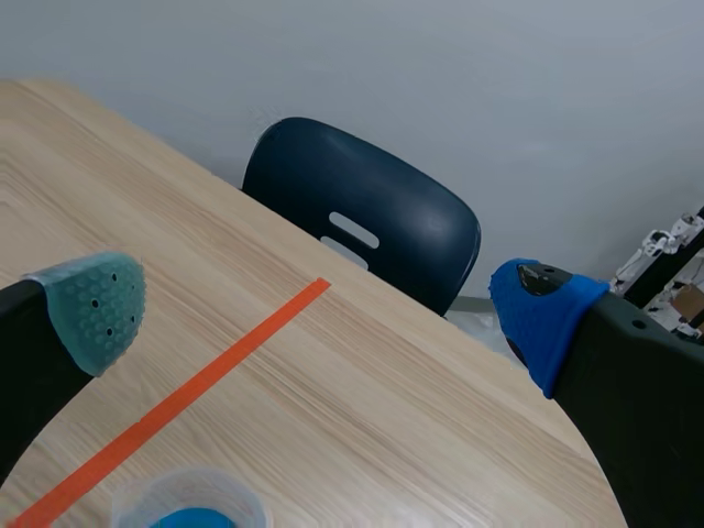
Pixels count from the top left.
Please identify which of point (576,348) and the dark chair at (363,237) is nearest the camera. point (576,348)
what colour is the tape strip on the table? orange-red
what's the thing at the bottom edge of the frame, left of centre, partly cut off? clear round container with something blue inside
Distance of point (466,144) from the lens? roughly 127.2 centimetres
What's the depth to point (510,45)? roughly 106.9 centimetres
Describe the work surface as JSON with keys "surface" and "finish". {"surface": "table", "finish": "light wood grain"}
